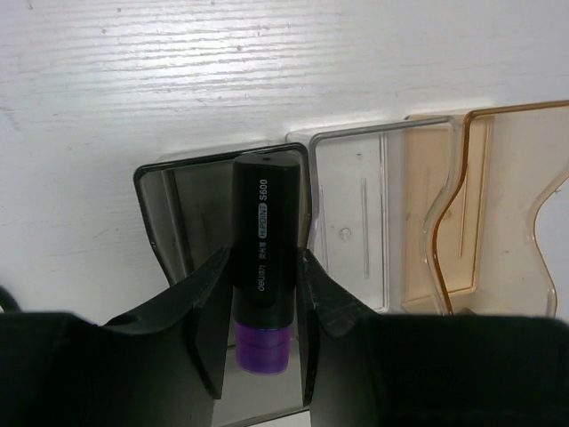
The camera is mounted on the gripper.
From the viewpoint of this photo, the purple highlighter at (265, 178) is 0.129m away.
